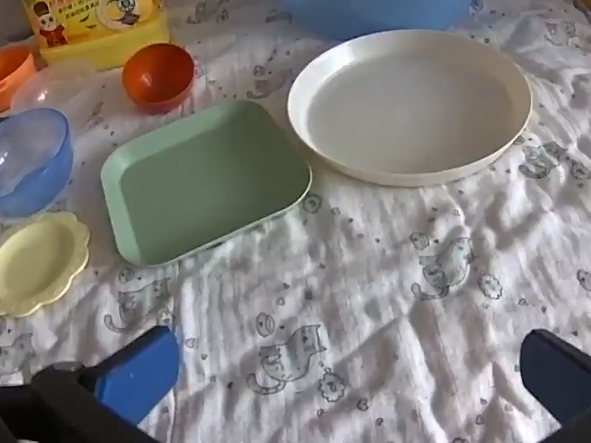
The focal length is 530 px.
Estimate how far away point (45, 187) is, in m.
0.36
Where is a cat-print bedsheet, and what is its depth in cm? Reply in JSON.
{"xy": [349, 337], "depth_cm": 28.5}
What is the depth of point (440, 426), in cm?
24.4
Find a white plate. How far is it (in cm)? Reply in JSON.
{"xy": [408, 108], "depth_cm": 41.9}
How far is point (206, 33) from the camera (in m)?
0.53
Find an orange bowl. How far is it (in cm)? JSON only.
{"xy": [158, 73], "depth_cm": 45.4}
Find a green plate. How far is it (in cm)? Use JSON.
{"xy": [222, 170], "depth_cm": 38.9}
